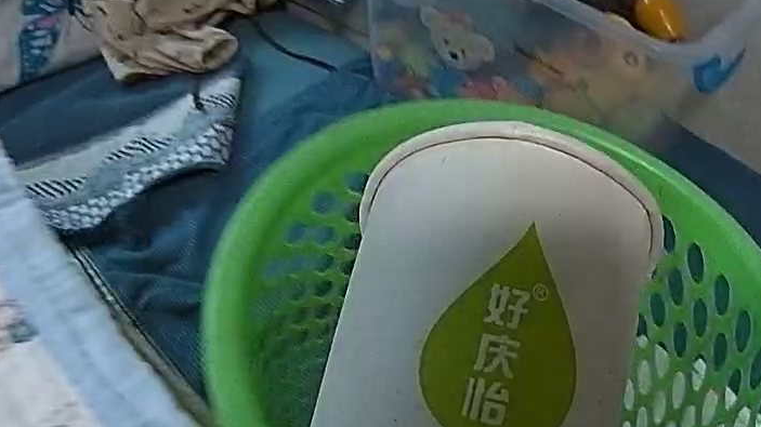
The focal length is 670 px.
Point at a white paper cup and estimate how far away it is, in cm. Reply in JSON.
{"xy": [469, 407], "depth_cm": 10.1}
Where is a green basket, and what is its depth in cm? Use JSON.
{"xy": [721, 363], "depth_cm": 33.2}
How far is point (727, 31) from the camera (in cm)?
57.7
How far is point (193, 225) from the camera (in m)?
0.659
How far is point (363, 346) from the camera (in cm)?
11.0
